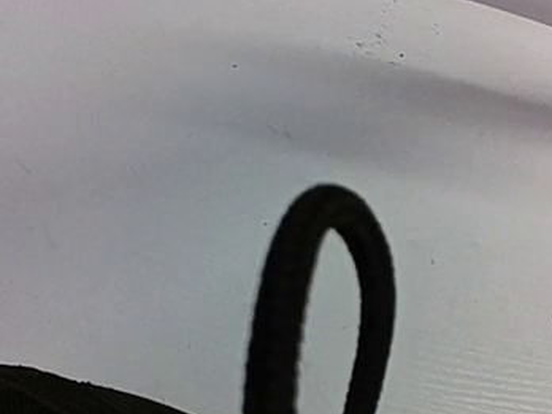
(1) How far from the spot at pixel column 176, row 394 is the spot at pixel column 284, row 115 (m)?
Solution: 0.20 metres
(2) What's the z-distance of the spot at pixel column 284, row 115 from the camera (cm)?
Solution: 35 centimetres
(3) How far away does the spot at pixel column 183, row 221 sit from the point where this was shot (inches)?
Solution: 11 inches
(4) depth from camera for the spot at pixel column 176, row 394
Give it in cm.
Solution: 22 centimetres
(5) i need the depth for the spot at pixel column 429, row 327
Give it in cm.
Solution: 25 centimetres
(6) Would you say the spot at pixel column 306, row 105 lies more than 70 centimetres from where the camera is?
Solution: nope
